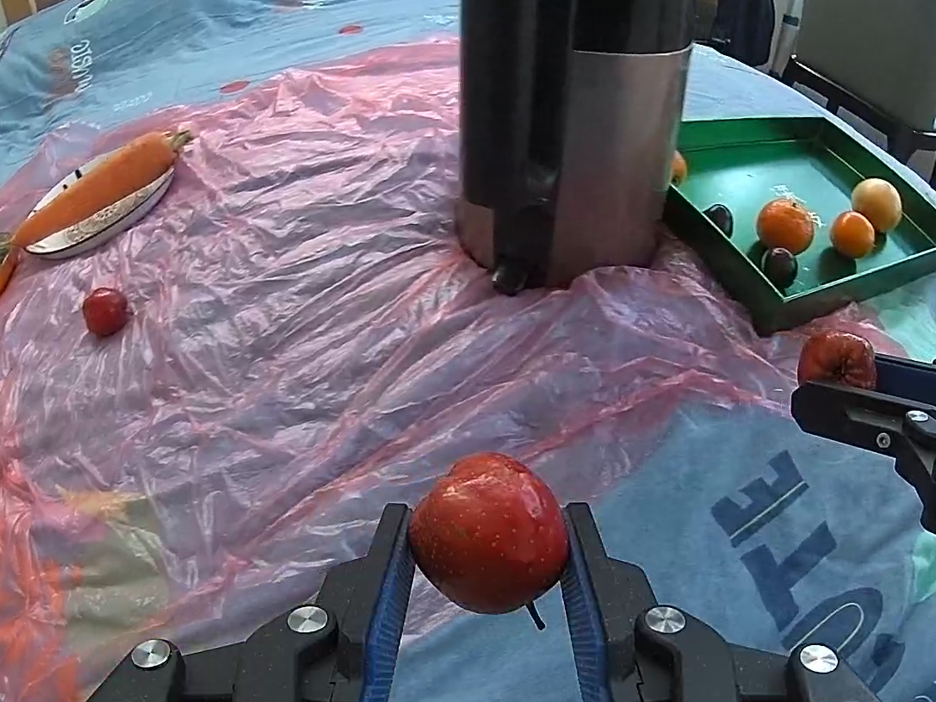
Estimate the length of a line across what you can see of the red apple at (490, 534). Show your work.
True span ≈ 3.2 cm
Opposite edges: (462, 607), (520, 462)
Span in the image = √((520 - 462)² + (607 - 462)²) = 156 px
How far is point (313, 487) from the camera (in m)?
0.241
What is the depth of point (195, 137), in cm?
46.1
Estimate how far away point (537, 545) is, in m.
0.099
